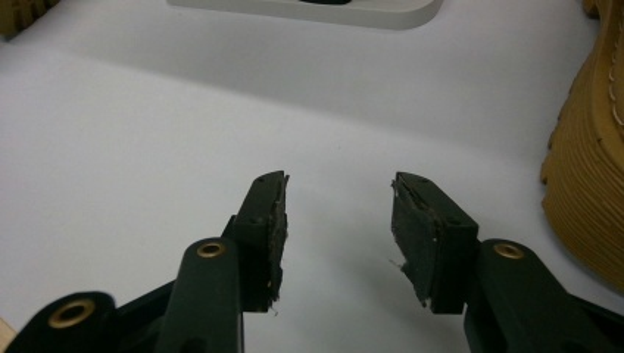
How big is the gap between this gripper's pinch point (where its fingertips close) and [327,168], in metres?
0.047

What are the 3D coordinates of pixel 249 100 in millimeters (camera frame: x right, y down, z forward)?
(-38, -46, 195)

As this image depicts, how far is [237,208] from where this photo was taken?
15.7 cm

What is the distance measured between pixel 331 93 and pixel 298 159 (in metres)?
0.047

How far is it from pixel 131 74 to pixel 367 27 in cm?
17.4

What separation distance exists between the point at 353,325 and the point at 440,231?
0.067 meters

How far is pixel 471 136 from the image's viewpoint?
0.150m

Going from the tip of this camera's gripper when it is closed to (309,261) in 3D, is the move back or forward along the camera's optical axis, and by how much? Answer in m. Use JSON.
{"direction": "forward", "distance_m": 0.024}

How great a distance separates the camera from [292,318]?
4.95 inches

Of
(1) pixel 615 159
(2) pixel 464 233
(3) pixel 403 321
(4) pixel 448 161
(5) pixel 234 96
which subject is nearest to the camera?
(2) pixel 464 233

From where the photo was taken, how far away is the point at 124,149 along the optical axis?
0.197 meters

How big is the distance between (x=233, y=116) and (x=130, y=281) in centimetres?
10.2

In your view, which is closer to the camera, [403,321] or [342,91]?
[403,321]

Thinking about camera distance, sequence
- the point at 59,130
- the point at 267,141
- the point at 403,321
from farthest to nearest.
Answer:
the point at 59,130 > the point at 267,141 > the point at 403,321

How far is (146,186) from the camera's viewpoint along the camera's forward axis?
17.8cm

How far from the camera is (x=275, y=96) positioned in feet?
0.630

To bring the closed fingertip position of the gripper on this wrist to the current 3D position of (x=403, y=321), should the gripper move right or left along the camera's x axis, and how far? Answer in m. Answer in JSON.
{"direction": "right", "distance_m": 0.025}

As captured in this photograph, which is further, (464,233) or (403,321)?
(403,321)

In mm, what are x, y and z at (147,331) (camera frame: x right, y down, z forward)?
(-32, 31, 62)

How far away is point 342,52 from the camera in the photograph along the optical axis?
0.656 feet

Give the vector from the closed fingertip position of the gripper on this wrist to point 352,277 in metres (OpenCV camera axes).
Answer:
(0.008, 0.034, 0.017)

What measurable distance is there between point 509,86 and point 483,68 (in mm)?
17

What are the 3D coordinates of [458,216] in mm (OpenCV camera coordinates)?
(33, 9, 72)

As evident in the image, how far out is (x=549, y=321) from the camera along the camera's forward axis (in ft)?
0.165

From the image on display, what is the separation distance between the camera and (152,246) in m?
0.156

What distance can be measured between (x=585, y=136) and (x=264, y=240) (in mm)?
105
